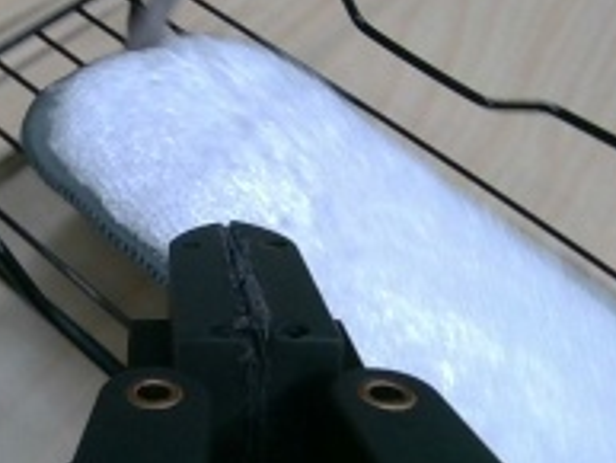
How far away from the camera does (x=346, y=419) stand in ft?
0.230

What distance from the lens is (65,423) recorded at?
0.552ft

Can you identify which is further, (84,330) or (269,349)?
(84,330)

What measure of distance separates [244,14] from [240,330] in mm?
225

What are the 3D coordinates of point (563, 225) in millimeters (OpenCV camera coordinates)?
(88, -2, 270)

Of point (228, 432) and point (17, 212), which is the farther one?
point (17, 212)

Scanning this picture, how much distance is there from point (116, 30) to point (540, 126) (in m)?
0.171

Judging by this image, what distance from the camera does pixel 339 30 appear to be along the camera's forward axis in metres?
0.294

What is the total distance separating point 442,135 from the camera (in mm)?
277

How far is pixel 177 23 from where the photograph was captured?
268mm

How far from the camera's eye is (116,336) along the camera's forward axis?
18.6 centimetres

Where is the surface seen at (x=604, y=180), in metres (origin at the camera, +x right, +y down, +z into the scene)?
(0.110, -0.019, 0.290)

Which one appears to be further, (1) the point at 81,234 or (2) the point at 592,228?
(2) the point at 592,228

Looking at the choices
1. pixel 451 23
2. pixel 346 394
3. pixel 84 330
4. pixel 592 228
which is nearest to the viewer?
pixel 346 394

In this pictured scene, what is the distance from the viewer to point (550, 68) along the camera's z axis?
324mm

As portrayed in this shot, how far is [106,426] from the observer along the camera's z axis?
0.064m

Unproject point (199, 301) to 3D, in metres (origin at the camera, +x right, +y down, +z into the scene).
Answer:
(-0.014, 0.009, 0.086)

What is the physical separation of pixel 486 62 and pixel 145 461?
0.282 m

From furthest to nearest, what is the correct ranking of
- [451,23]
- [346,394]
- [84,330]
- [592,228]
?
1. [451,23]
2. [592,228]
3. [84,330]
4. [346,394]

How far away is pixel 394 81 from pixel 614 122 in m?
0.095

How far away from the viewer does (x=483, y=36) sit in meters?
0.323

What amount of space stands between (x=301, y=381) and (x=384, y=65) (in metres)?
0.227
